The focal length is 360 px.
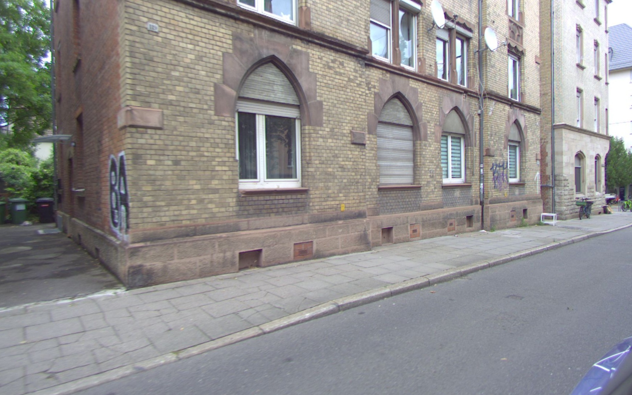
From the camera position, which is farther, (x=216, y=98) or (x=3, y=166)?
(x=3, y=166)

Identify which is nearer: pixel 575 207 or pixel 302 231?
pixel 302 231

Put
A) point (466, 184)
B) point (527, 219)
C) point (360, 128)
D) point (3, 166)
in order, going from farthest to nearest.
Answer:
point (3, 166)
point (527, 219)
point (466, 184)
point (360, 128)

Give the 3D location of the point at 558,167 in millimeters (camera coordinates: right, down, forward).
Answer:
(12332, -1492, 18407)

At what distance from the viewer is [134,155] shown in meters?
5.38

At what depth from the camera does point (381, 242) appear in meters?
9.39

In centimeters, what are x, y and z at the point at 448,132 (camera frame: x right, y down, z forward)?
(445, -209, 1206)

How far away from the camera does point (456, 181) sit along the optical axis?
12.4 meters

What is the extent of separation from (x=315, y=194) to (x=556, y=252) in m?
6.43

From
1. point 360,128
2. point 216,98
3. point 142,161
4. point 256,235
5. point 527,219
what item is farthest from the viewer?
point 527,219

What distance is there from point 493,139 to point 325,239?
8668 millimetres

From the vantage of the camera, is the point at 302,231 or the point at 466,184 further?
the point at 466,184

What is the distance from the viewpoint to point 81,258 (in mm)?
7569

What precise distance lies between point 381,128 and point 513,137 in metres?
7.86

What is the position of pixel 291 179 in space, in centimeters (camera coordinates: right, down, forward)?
(-51, -37, 758)

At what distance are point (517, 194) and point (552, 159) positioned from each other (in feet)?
20.5

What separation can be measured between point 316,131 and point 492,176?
8877 millimetres

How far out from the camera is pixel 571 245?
33.7ft

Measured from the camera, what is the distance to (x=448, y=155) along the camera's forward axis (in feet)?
39.9

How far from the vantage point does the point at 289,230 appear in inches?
282

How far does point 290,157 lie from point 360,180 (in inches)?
69.2

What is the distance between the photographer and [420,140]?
10647 millimetres

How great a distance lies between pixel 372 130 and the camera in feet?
30.2
